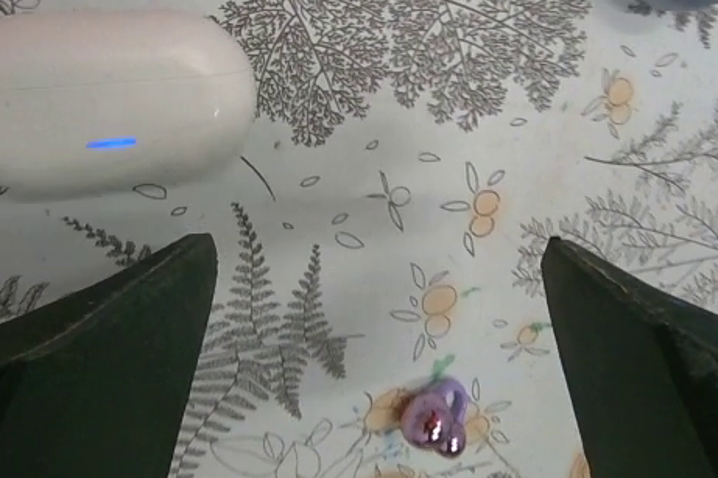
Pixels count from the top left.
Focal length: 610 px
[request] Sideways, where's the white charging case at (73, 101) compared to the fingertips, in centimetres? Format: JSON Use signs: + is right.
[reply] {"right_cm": -6.5}
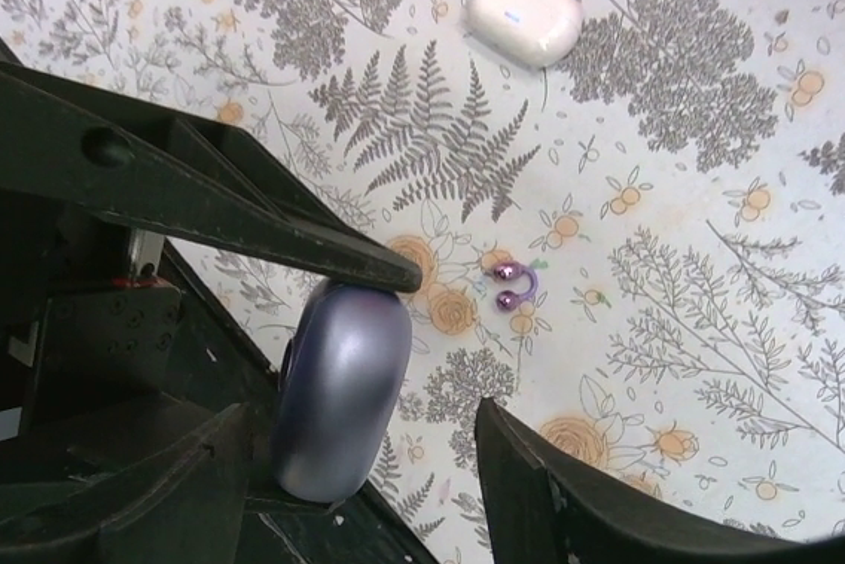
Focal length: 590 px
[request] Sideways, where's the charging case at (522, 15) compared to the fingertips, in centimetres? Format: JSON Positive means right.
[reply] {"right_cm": 8.4}
